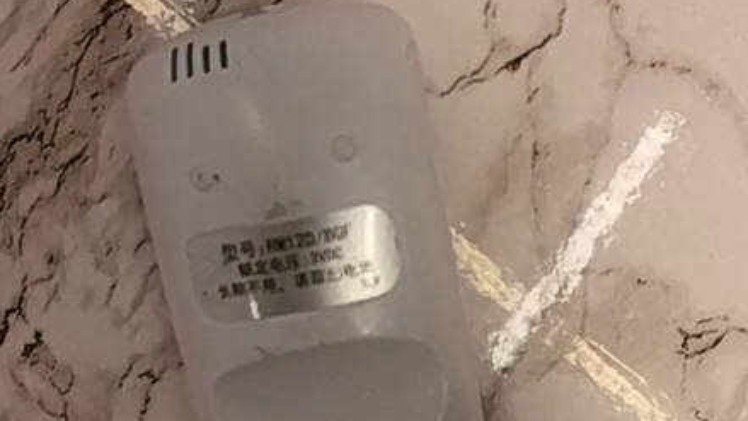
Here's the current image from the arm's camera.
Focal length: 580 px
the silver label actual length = 2.7 cm
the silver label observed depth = 7.3 cm
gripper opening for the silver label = 1.2 cm
